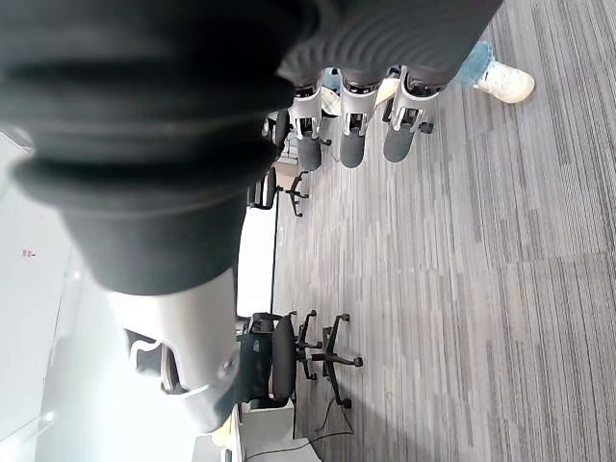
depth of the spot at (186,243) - 0.066 meters.
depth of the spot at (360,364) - 1.589 meters.
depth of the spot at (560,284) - 0.791 meters.
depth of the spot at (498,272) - 0.950 meters.
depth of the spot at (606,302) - 0.700 meters.
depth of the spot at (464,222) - 1.091 meters.
